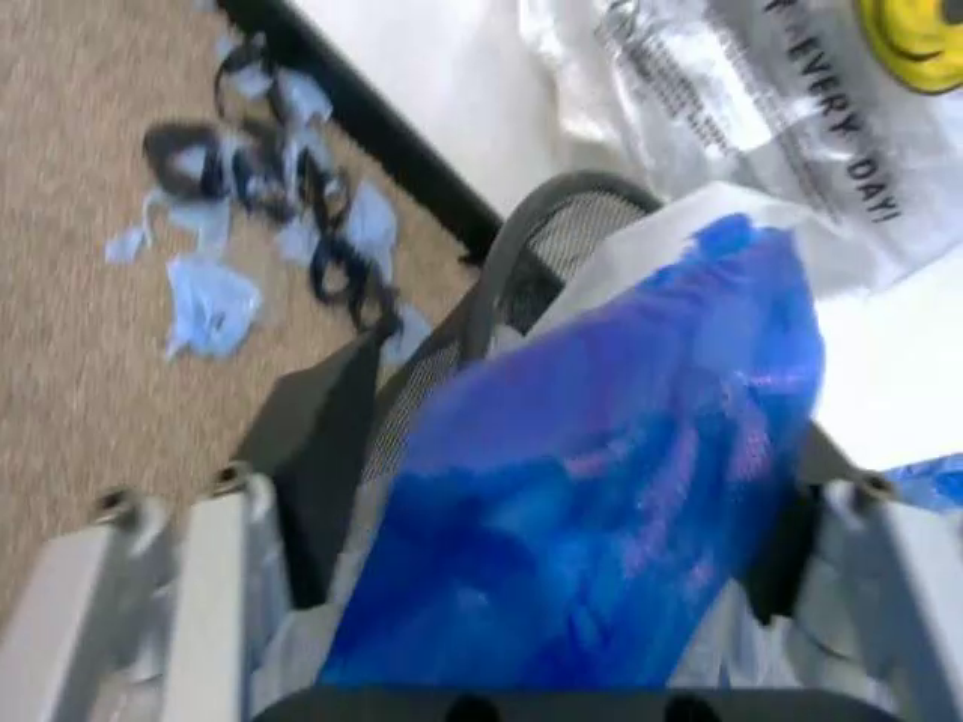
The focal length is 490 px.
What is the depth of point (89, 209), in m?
0.33
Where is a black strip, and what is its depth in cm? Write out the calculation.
Location: (363, 113)
Edges: (348, 132), (382, 98)
Size in pixels = √((382 − 348)² + (132 − 98)²) = 48 px
Physical size ≈ 4.2 cm
Depth = focal length × physical size / size in pixels = 490 × 4.2 / 48 = 42.9 cm
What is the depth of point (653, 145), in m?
0.33
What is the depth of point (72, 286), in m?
0.31
